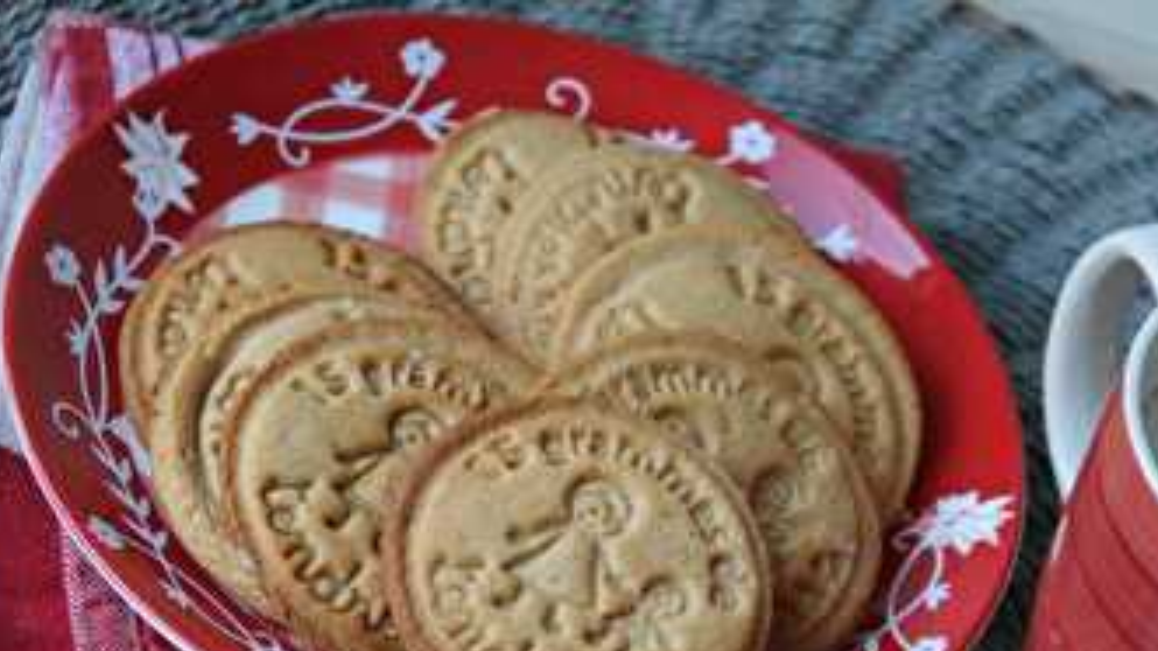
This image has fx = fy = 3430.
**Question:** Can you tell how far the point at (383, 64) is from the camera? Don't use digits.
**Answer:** twenty-eight inches

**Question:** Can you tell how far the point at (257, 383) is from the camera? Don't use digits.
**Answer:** twenty-five inches

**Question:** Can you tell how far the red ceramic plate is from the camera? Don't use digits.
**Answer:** twenty-eight inches

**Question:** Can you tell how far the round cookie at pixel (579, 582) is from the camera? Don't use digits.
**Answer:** twenty-four inches

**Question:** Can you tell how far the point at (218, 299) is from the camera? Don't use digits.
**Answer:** twenty-six inches

